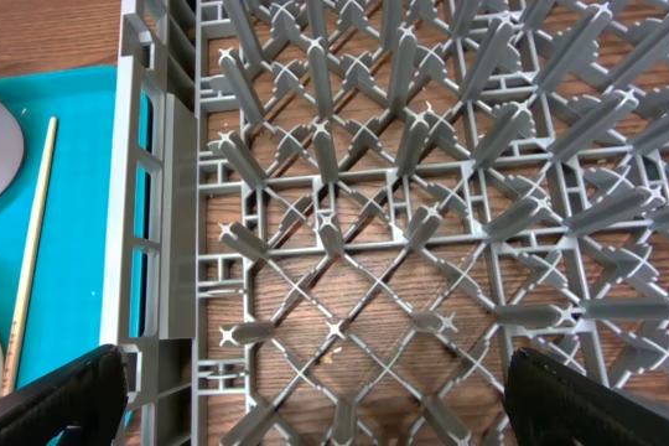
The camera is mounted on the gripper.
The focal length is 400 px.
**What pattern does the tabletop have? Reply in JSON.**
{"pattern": "wood grain"}

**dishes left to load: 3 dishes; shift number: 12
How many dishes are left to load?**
There are 3 dishes left to load.

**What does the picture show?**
An empty grey plastic rack with upright pegs sits on a wood-look surface, beside a flat teal item with a thin wooden stick on it, with two black gripper fingers at the bottom edge.

**how far left or right do the fingers have to go to be in line with the rack at pixel [418, 186]**
The lateral shift required before the jaws line up with the rack at pixel [418, 186] is 7.3 centimetres to the right.

**How far past the fingertips, in the pointing direction, is the rack at pixel [418, 186]?**
Moving straight along its axis, the tool tip reaches the level of the rack at pixel [418, 186] after 20.2 centimetres.

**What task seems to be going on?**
The gripper seems to be working at a dish rack, probably to load it.

